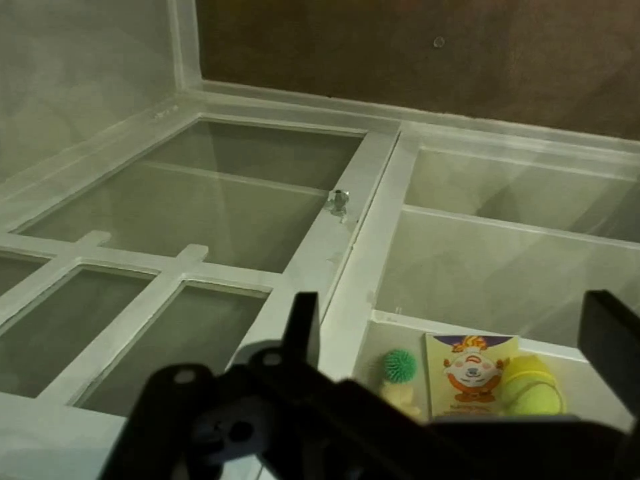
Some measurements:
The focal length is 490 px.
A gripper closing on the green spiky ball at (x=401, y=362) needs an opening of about 3.8 cm.
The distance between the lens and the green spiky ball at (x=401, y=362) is 56.3 cm.
